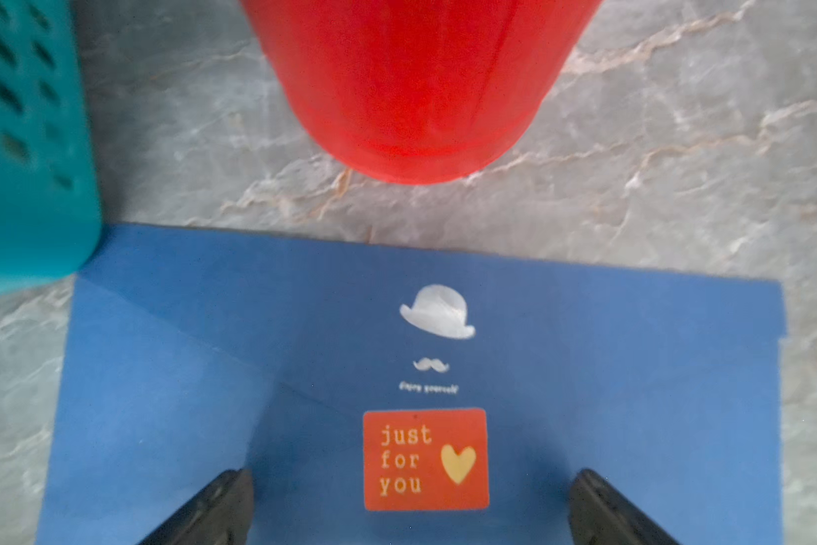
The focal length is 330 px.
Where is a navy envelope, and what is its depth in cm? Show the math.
Location: (242, 340)
Edges: (57, 411), (778, 415)
Apparent span = sqrt((778 - 57)**2 + (415 - 411)**2) = 721 px
Real span ~ 21.9 cm
Distance from the camera = focal length * real span / apparent span = 330 * 21.9 / 721 = 10.0 cm
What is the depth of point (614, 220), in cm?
10.7
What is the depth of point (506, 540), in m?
0.10
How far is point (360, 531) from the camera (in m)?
0.10
